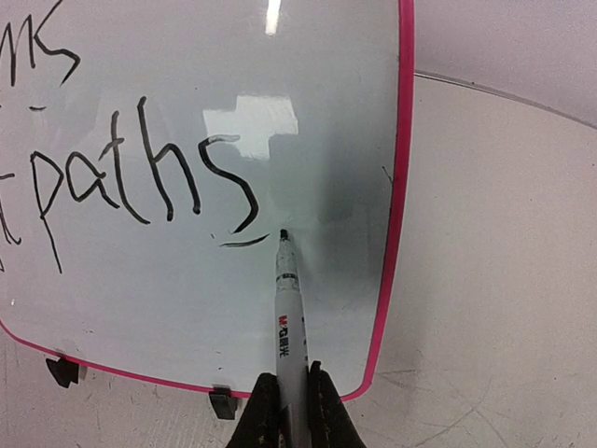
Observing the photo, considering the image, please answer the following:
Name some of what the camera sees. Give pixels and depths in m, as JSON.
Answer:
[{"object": "white marker", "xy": [289, 327], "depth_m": 0.100}]

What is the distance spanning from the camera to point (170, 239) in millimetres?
149

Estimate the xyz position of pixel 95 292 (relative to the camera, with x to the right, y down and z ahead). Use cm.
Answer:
(-12.4, 4.3, 17.4)

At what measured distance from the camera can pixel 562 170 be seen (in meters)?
0.286

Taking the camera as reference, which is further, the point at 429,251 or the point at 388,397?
the point at 429,251

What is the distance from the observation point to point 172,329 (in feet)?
0.588

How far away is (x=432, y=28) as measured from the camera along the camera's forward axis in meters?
0.329

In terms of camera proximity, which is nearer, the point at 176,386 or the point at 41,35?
the point at 41,35

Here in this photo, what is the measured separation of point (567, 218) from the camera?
0.259 meters

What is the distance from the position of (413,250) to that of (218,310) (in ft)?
0.581

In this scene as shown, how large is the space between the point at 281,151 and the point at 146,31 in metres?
0.077

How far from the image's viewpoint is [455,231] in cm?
26.9

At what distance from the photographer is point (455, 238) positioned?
266 millimetres

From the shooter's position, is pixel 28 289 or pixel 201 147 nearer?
pixel 201 147

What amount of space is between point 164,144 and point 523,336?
0.301 m

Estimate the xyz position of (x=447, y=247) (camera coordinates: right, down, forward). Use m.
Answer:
(0.138, 0.021, 0.263)

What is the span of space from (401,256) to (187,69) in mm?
222

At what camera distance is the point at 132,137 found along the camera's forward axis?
12.8 cm
